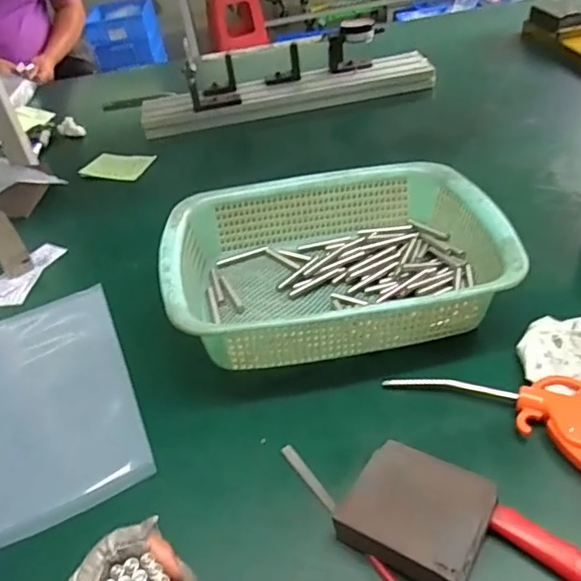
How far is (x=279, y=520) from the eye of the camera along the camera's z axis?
1.227 ft

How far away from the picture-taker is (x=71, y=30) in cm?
192.6

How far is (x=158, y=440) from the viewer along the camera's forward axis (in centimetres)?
44.1

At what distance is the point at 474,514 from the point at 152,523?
7.29 inches

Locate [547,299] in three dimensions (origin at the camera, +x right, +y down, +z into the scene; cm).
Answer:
(27.0, 0.9, 58.2)

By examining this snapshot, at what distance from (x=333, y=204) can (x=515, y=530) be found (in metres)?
0.368

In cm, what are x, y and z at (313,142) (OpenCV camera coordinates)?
(4.1, -26.3, 98.5)

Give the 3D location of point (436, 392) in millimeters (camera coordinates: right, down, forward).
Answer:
(118, 82, 445)

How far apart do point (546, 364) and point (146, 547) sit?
0.321m

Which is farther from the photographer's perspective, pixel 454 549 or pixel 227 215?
pixel 227 215

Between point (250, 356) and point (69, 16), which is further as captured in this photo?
point (69, 16)

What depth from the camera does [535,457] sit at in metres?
0.394

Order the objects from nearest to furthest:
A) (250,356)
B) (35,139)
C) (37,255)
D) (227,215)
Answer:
(250,356), (227,215), (37,255), (35,139)

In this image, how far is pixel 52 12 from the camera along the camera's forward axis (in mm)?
1903

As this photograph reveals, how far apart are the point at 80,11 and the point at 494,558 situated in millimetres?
2183

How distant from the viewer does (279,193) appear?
592 mm

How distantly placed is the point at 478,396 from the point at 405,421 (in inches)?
2.46

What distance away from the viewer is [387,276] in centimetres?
55.3

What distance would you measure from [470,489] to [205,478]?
0.614 ft

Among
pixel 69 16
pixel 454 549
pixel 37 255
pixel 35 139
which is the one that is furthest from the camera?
pixel 69 16

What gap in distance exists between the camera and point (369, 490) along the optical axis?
0.350 m

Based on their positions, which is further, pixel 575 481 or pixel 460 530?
pixel 575 481

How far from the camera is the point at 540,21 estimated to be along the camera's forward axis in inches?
41.87
